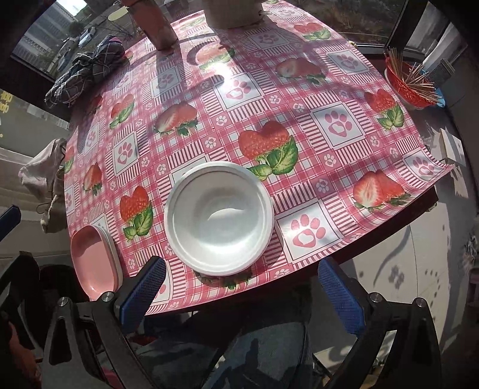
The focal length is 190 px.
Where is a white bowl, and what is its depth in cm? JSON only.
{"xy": [218, 209], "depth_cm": 25.0}
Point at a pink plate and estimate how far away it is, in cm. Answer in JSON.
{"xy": [93, 262], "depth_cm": 27.6}
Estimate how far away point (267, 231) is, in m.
0.194
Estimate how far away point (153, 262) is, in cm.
9.9
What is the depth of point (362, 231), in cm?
18.0
